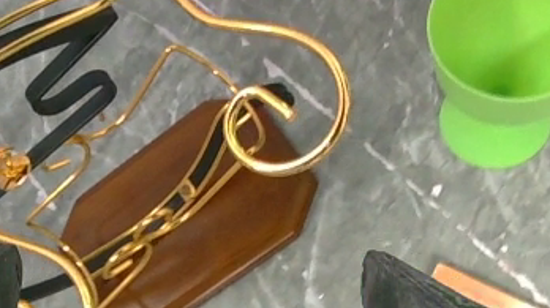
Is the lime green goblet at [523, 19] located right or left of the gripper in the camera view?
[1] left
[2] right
[2] right
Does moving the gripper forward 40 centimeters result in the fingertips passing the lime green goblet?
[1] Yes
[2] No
[1] Yes
